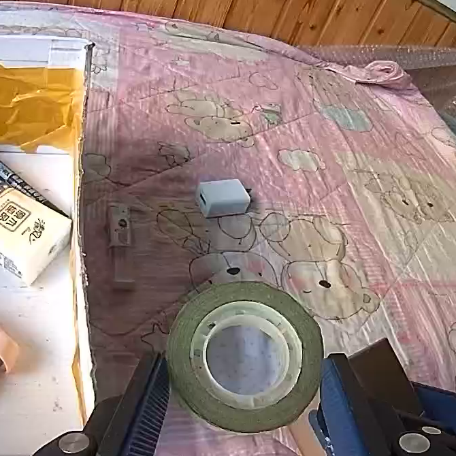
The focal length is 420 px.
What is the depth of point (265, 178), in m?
0.450
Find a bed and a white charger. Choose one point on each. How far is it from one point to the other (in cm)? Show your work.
Bed: at (380, 175), depth ≈ 55.0 cm
White charger: at (222, 199), depth ≈ 37.9 cm
Offset across the image ≈ 21.7 cm
Depth offset = 55.0 - 37.9 = 17.1 cm
Distance = √(offset across the image² + depth offset²) = √(21.7² + 17.1²) = 27.6 cm
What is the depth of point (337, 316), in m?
0.359
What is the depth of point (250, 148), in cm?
47.7
